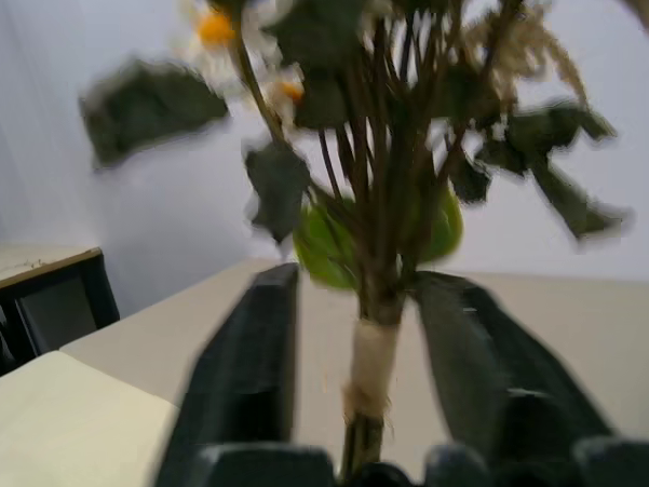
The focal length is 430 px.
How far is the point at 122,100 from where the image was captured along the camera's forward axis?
3.54 inches

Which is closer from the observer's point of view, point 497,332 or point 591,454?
point 591,454

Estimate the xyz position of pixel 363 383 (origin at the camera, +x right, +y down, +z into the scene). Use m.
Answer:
(0.011, 0.039, 0.118)

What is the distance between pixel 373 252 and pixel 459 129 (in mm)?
34

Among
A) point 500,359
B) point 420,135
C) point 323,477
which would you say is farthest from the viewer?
point 420,135

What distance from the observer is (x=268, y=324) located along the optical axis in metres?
0.07

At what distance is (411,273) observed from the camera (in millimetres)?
105

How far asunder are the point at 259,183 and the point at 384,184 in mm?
28

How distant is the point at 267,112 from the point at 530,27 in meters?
0.06

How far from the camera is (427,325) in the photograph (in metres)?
0.10

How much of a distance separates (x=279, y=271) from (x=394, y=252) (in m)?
0.03

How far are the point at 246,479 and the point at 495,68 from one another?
91 millimetres

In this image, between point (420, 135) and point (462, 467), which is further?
point (420, 135)

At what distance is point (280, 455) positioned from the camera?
4.9 centimetres

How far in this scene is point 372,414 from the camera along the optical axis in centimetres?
12.0

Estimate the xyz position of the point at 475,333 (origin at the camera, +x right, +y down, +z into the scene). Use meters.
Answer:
(0.025, 0.015, 0.072)

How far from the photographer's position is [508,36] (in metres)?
0.09

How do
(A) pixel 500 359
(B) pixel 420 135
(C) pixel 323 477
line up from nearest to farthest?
1. (C) pixel 323 477
2. (A) pixel 500 359
3. (B) pixel 420 135

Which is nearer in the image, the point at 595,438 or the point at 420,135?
the point at 595,438

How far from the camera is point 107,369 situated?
1.822 ft

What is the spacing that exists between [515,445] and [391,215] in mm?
53

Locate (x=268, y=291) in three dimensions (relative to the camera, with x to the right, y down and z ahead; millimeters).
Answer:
(-12, 10, 88)

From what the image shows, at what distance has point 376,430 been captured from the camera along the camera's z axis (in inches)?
4.77
